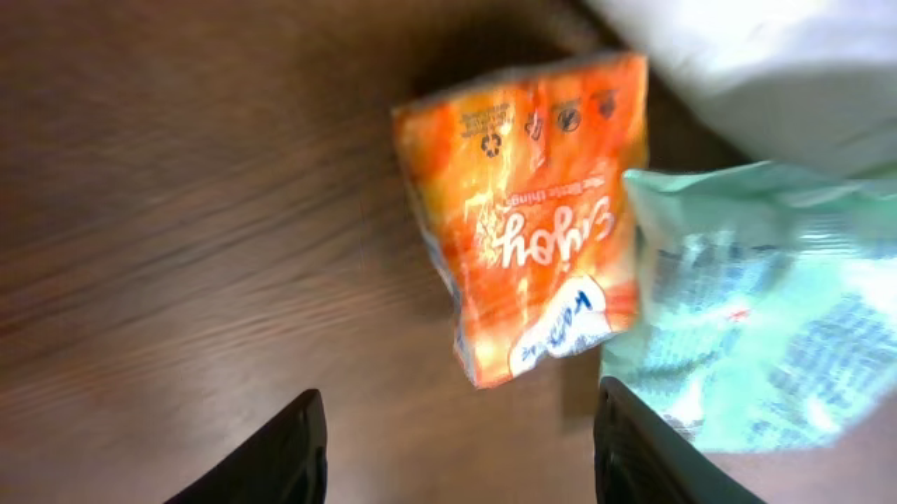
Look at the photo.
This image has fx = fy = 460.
Prompt: Break down the path from the hand to the orange snack packet at pixel 519,146 into its three gripper-frame parts.
Response: Right by 1.5 cm / up by 5.1 cm / forward by 2.1 cm

